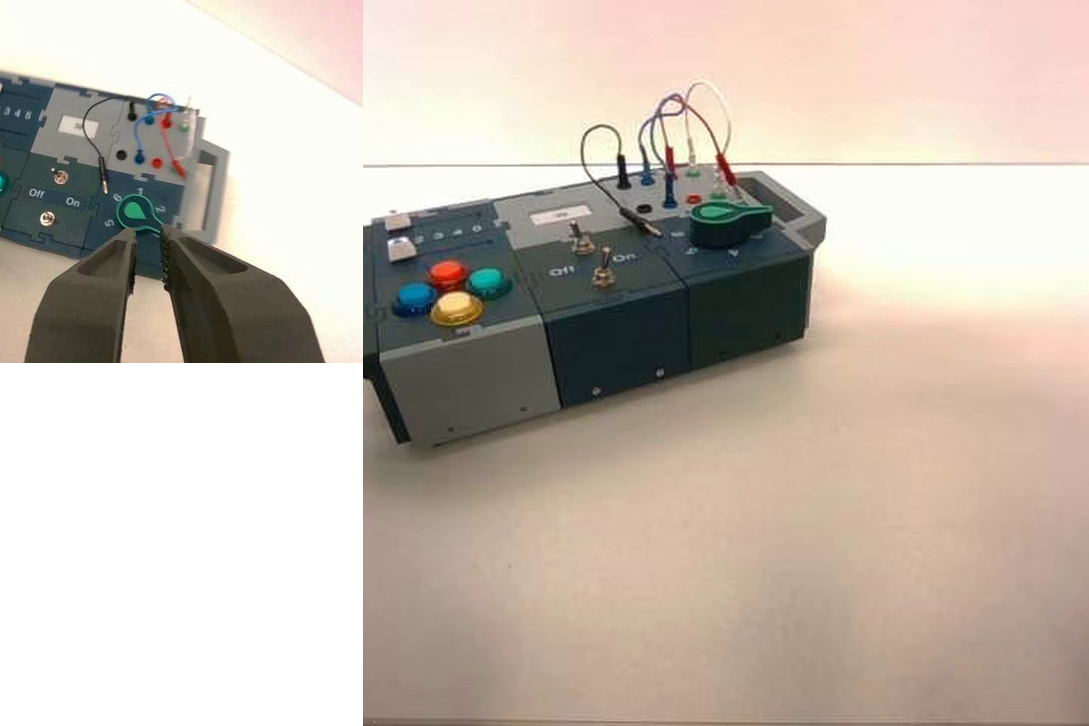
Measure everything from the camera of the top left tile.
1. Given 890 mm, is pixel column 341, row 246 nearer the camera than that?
Yes
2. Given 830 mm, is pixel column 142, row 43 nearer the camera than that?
Yes
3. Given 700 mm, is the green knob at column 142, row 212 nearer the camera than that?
Yes
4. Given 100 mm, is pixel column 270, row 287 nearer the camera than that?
Yes
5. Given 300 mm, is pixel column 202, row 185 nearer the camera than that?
No
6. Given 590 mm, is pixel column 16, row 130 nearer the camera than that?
Yes
